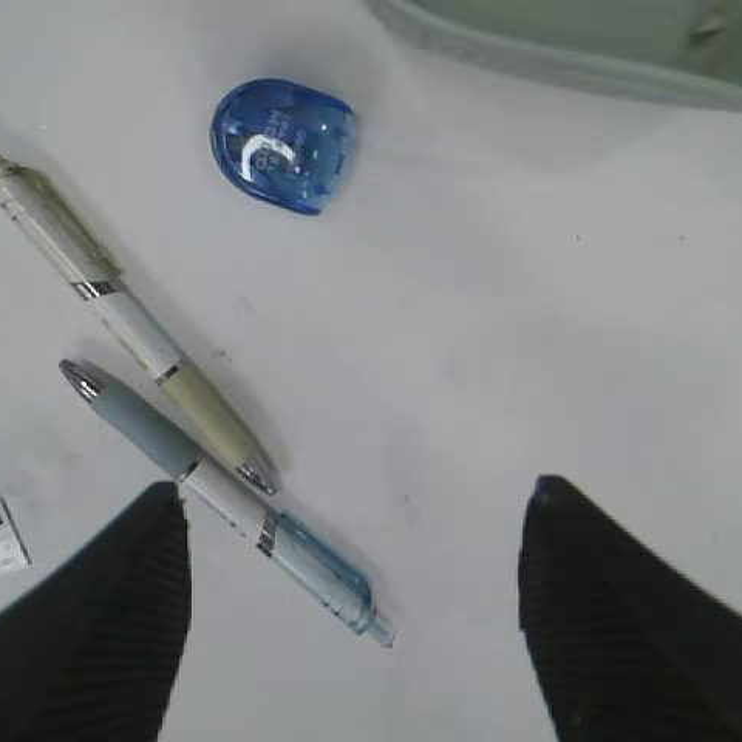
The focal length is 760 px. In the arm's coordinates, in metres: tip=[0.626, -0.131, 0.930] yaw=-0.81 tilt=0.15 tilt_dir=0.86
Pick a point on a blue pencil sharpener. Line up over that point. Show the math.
Blue pencil sharpener: pixel (282, 135)
Going straight down, the gripper lands at: (350, 304)
Offset right in the picture ≈ -0.020 m
Offset up in the picture ≈ 0.055 m
Picture right, in the arm's axes = (cos(yaw), sin(yaw)) = (cos(-0.81), sin(-0.81)) = (0.689, -0.724)
Picture up, in the arm's axes = (-sin(yaw), cos(yaw)) = (0.724, 0.689)
Move = offset right × picture right + offset up × picture up = -0.020 × (0.689, -0.724) + 0.055 × (0.724, 0.689) = (0.026, 0.052) m
Goal = tip + move = (0.626, -0.131) + (0.026, 0.052) = (0.652, -0.079) m
Distance to move = √(0.026² + 0.052²) = 0.058 m
Lined up to begin with (within 0.02 m)? 0.058 ≥ 0.02, so no
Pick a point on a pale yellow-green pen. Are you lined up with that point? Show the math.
Pale yellow-green pen: pixel (20, 189)
Going straight down, the gripper lands at: (350, 304)
Offset right in the picture ≈ -0.103 m
Offset up in the picture ≈ 0.038 m
Picture right, in the arm's axes = (cos(yaw), sin(yaw)) = (cos(-0.81), sin(-0.81)) = (0.689, -0.724)
Picture up, in the arm's axes = (-sin(yaw), cos(yaw)) = (0.724, 0.689)
Move = offset right × picture right + offset up × picture up = -0.103 × (0.689, -0.724) + 0.038 × (0.724, 0.689) = (-0.043, 0.101) m
Goal = tip + move = (0.626, -0.131) + (-0.043, 0.101) = (0.583, -0.030) m
Distance to move = √((-0.043)² + 0.101²) = 0.110 m
Lined up (within 0.02 m)? 0.110 ≥ 0.02, so no
